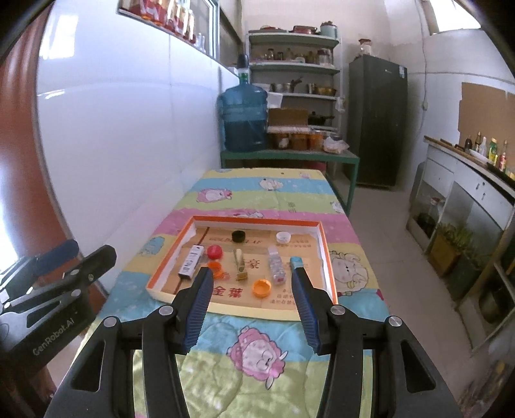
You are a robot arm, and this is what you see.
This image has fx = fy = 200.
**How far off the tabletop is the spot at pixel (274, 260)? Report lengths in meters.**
0.025 meters

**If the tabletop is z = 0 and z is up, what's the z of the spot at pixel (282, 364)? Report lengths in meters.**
0.000 meters

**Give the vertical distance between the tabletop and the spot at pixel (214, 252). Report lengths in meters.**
0.018 meters

